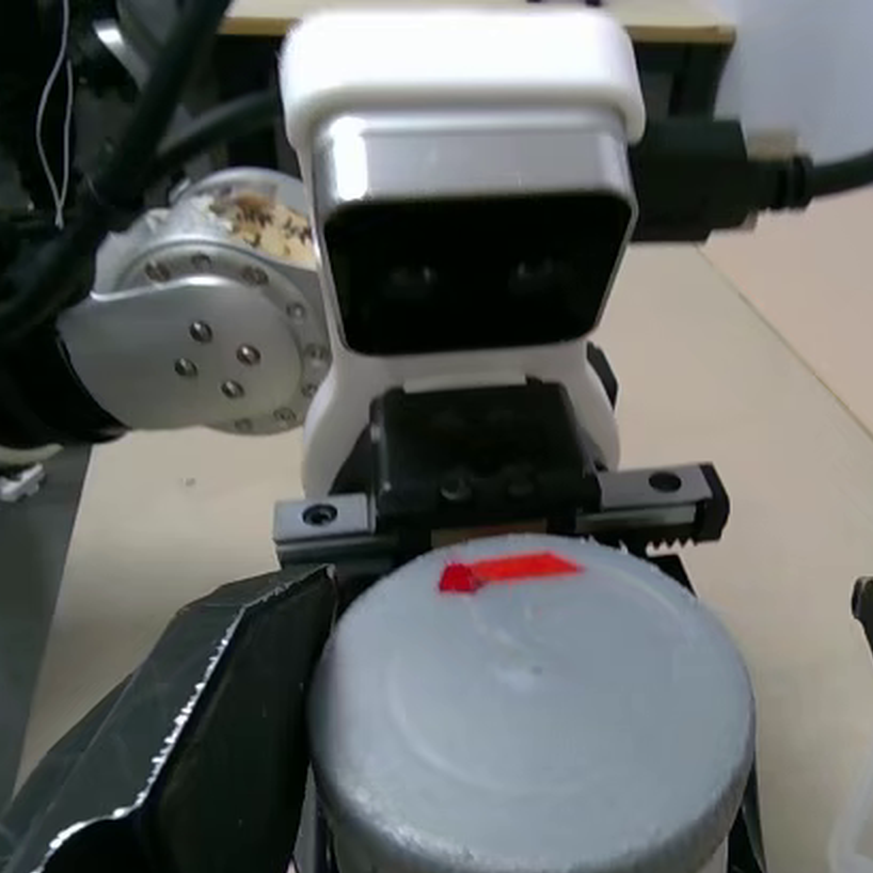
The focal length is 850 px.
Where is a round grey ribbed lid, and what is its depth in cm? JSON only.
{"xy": [530, 745], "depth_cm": 8.2}
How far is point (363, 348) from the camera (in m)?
0.13
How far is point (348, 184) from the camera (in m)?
0.10
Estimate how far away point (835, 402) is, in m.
0.51
